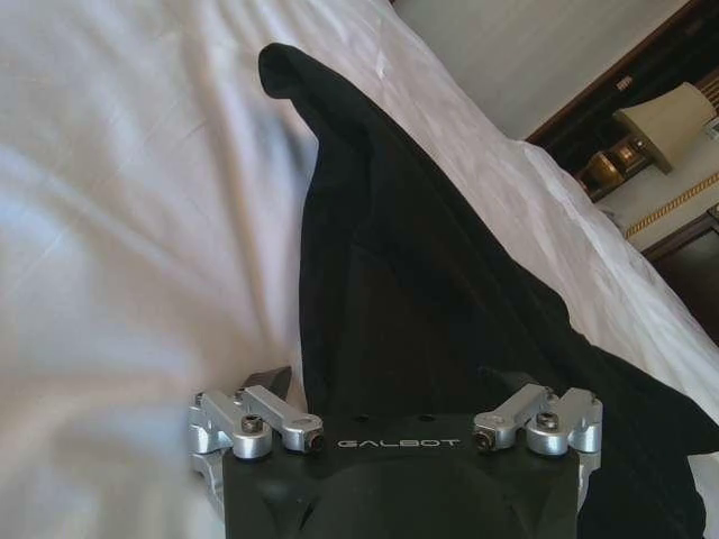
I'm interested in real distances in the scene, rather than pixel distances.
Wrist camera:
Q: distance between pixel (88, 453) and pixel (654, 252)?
252.1 centimetres

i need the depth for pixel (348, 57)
55.1 centimetres

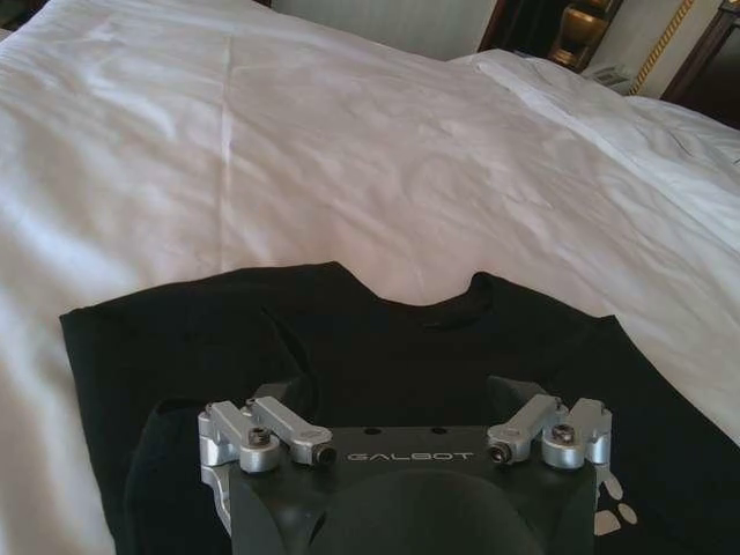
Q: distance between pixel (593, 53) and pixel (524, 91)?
136.2 centimetres

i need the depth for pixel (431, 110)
87.2 centimetres

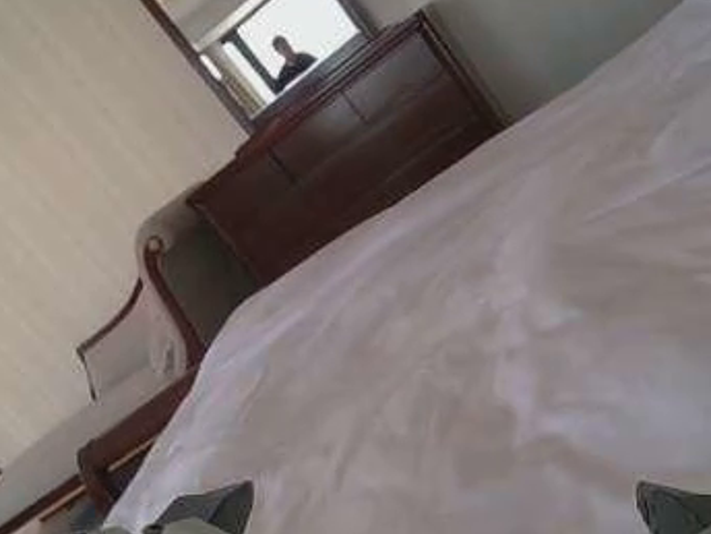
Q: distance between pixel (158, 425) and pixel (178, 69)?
212.6 centimetres

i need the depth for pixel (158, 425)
180.3 centimetres

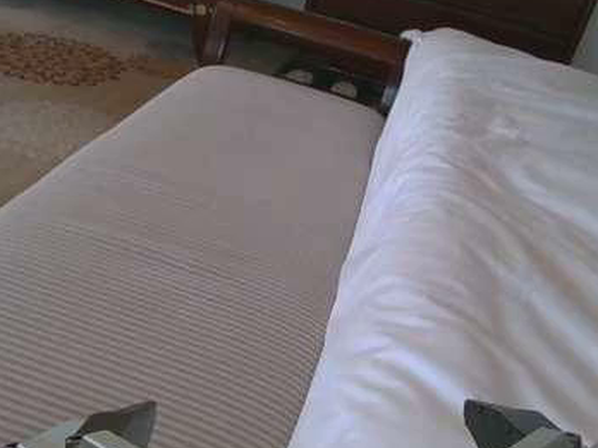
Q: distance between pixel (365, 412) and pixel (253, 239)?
48.0 centimetres

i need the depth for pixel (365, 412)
46.8 centimetres

